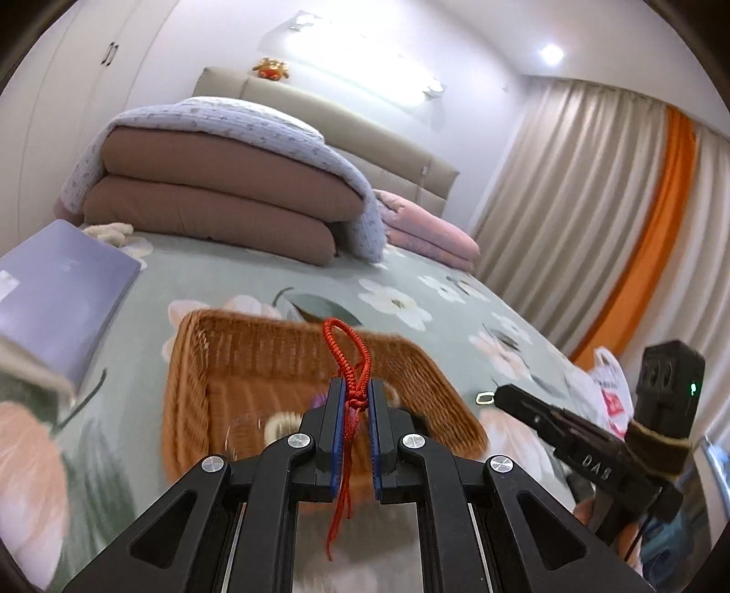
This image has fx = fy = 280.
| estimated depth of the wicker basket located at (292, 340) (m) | 0.29 |
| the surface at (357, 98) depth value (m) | 1.48 |
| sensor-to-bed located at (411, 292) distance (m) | 0.78 |
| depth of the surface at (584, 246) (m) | 1.36 |
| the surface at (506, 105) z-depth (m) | 1.75 |
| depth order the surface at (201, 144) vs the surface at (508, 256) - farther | surface at (508, 256) |
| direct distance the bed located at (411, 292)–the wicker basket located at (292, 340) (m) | 0.54 |
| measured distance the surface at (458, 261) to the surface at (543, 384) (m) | 1.02 |
